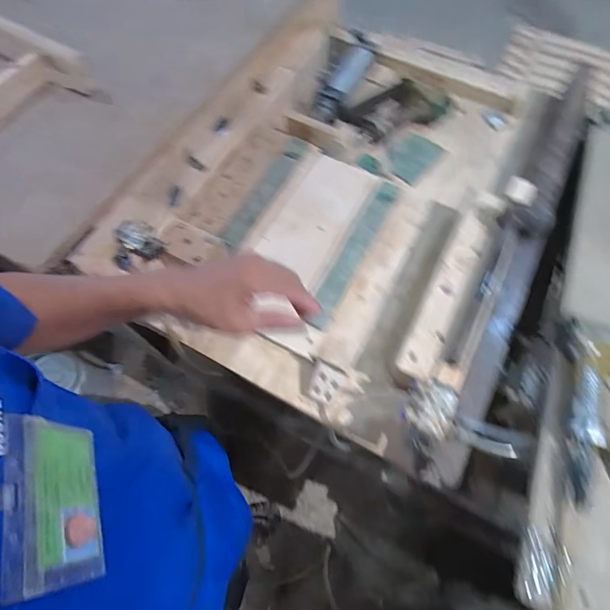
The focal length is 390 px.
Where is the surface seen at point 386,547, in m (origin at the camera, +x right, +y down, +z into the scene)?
(0.262, 0.781, 1.246)

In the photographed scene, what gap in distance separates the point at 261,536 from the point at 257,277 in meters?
1.160

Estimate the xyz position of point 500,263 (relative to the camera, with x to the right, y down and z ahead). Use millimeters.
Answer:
(336, -72, 666)

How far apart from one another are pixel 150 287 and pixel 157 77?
2.034 feet

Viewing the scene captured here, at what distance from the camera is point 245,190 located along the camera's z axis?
0.776 metres

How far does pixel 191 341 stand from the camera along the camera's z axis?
703mm

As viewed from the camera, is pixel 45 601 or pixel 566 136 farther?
pixel 566 136

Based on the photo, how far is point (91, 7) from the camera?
1.043 m

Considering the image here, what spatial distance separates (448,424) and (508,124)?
2.482 feet

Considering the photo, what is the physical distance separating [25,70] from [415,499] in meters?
1.422

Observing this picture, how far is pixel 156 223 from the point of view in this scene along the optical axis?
2.321ft

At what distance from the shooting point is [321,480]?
1342 millimetres

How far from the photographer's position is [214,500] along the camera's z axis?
519 mm

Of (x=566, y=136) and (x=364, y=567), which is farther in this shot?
(x=364, y=567)

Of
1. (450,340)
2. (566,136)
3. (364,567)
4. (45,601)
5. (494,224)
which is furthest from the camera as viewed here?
(364,567)

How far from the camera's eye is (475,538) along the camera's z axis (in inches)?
41.72

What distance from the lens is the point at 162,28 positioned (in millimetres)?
1005

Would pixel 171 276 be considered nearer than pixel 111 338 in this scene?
Yes

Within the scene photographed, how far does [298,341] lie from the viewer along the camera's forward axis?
0.677 metres

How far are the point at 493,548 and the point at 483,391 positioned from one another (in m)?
0.689

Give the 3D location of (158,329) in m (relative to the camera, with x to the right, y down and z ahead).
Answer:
(-0.272, 0.045, 0.720)

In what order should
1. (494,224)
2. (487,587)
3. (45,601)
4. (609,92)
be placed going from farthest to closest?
(609,92) > (487,587) > (494,224) > (45,601)

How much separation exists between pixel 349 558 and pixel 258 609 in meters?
0.338
